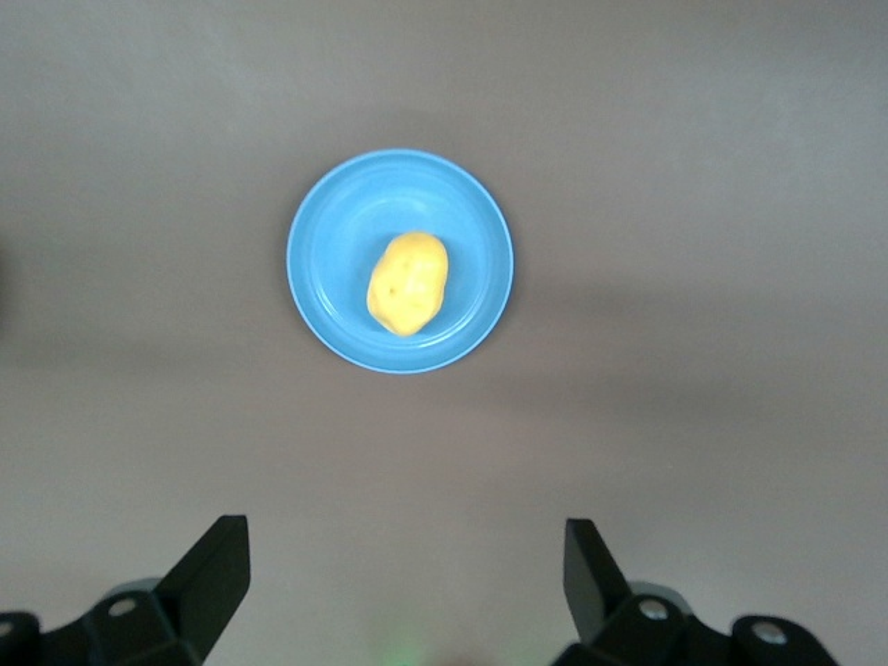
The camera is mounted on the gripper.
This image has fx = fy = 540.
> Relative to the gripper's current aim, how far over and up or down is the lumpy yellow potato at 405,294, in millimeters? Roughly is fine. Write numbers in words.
Twenty-one millimetres left; sixty millimetres up.
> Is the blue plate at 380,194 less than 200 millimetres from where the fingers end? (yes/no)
No.
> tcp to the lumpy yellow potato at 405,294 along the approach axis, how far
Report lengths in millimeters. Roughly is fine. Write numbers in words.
Two hundred ninety-five millimetres.
